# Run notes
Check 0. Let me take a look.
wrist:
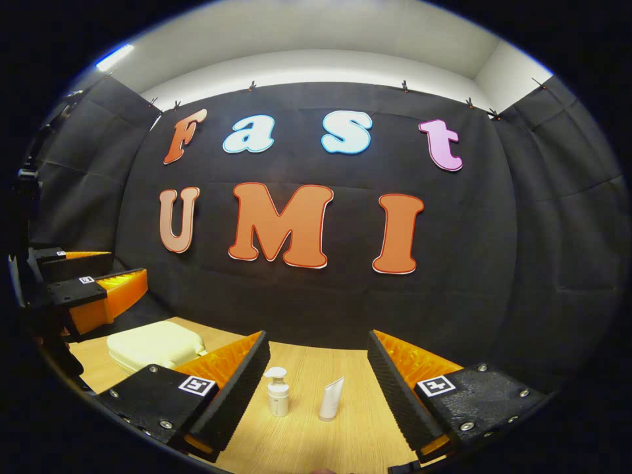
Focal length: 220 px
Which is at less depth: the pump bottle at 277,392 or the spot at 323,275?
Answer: The pump bottle at 277,392
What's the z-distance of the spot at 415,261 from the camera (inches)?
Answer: 26.3in
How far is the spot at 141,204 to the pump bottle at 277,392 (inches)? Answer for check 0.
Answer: 42.7in
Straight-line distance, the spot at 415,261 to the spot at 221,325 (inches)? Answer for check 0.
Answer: 32.4in
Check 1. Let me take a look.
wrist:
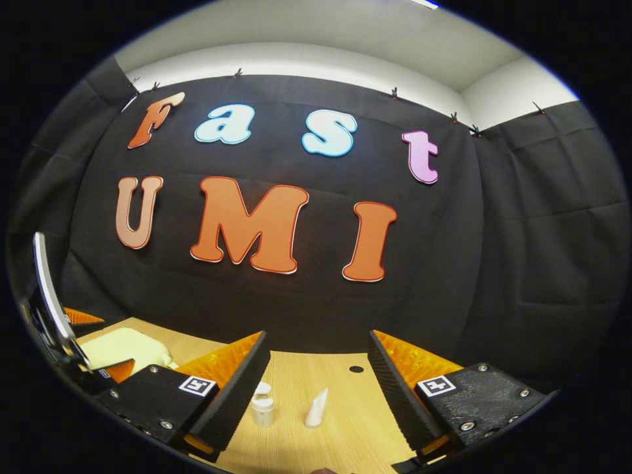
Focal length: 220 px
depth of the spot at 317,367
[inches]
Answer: 24.3in
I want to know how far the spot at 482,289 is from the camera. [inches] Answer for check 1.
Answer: 27.3in
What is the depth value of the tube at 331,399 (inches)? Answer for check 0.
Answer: 12.1in
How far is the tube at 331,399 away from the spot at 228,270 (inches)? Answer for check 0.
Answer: 24.0in
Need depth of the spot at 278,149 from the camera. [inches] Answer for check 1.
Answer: 25.9in
